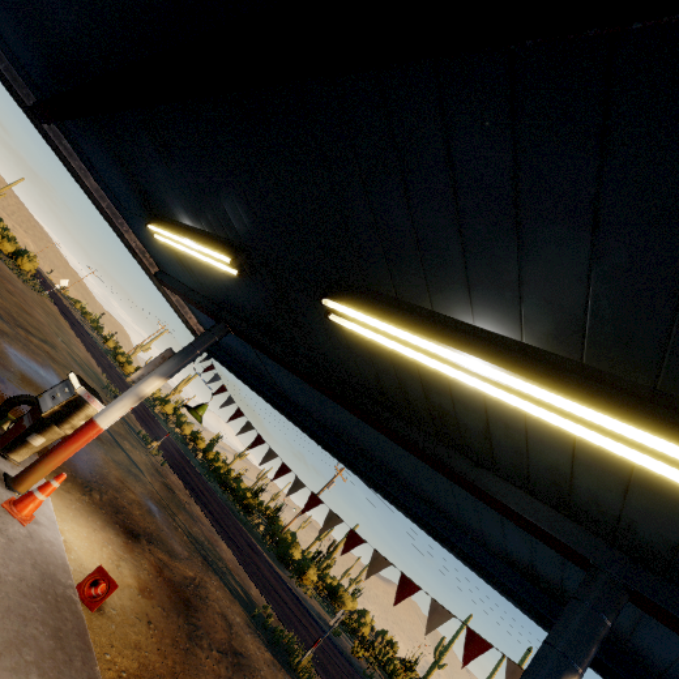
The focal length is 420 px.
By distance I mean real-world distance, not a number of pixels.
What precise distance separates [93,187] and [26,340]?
11.4 m

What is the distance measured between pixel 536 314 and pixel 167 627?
7.92 m

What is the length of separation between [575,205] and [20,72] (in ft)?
30.3

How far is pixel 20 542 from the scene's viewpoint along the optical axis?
5067 mm

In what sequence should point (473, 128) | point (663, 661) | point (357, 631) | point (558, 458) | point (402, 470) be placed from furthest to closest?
1. point (357, 631)
2. point (402, 470)
3. point (663, 661)
4. point (558, 458)
5. point (473, 128)

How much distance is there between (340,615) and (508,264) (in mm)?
12557

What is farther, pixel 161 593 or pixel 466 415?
pixel 161 593

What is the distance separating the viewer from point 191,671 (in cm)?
636

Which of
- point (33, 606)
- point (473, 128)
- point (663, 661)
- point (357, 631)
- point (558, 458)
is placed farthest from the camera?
point (357, 631)

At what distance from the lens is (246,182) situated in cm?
367

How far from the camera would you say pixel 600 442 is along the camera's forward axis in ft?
6.95

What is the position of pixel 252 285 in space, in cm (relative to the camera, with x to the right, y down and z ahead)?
(-112, -69, 544)

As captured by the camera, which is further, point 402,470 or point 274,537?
point 274,537

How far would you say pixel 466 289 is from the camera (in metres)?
2.46

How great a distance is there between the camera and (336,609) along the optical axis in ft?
112

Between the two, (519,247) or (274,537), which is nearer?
(519,247)

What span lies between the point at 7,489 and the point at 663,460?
7466 mm

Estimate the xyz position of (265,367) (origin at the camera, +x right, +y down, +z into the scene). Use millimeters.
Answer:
(-1473, 571, 8338)

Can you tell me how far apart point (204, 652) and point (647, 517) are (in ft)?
25.4

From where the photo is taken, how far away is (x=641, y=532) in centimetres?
270

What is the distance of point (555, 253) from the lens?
1875mm

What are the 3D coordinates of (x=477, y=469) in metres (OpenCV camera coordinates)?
(1.28, 1.21, 3.83)

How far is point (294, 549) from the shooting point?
1200 inches
